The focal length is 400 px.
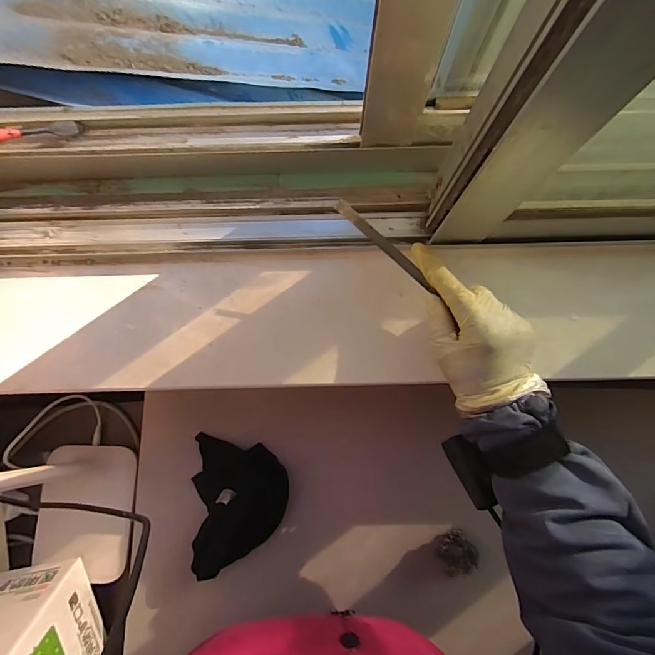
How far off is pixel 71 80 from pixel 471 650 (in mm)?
859

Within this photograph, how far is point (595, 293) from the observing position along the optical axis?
40.4cm

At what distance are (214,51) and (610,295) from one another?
591 millimetres

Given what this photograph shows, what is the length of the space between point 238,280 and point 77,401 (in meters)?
0.303

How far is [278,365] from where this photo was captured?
0.401 m

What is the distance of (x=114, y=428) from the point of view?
1.810 feet

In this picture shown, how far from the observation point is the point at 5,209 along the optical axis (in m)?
0.431

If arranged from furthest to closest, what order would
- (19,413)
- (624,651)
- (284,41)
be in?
(284,41) > (19,413) > (624,651)

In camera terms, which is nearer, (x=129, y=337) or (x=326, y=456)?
(x=129, y=337)

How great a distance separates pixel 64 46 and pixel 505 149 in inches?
21.40

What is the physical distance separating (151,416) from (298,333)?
25.1cm

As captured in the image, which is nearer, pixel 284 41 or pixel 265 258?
pixel 265 258

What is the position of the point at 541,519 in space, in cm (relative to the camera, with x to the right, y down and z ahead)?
(16.7, 14.9, 31.3)

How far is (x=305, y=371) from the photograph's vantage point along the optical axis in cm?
39.9

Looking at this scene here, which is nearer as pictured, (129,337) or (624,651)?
(624,651)

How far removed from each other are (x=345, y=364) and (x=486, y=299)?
0.142 meters

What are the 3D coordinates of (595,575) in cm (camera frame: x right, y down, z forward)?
(19.3, 17.9, 28.9)

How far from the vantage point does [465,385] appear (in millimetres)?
357

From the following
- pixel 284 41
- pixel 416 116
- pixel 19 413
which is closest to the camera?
pixel 416 116

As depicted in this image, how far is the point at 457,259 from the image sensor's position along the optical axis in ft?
1.370

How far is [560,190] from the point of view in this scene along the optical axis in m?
0.322

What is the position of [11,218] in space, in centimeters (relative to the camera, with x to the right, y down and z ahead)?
(-33.9, -11.7, 43.2)

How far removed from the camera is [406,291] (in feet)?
1.343
